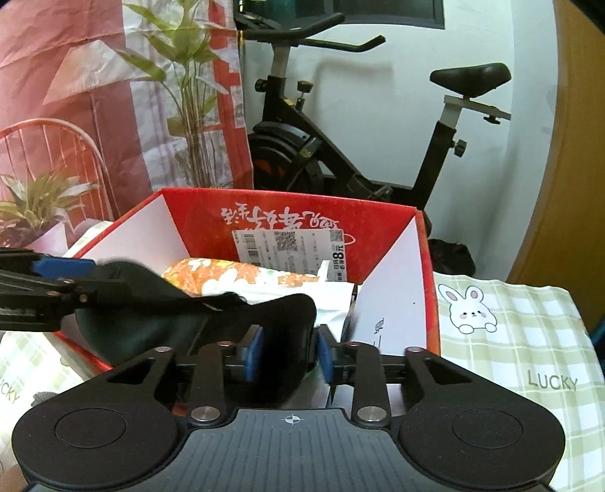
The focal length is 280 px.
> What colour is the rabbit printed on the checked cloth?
The rabbit is white.
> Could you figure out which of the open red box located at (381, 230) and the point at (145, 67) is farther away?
point at (145, 67)
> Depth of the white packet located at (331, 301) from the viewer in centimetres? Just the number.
23.5
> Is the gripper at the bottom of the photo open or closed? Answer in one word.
Open
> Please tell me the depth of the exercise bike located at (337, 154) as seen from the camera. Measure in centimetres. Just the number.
88.6
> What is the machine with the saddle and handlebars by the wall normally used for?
It is used for indoor cycling exercise.
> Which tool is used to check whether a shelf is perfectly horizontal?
A spirit level
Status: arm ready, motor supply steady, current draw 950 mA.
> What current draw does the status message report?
The reported current draw is 950 mA.
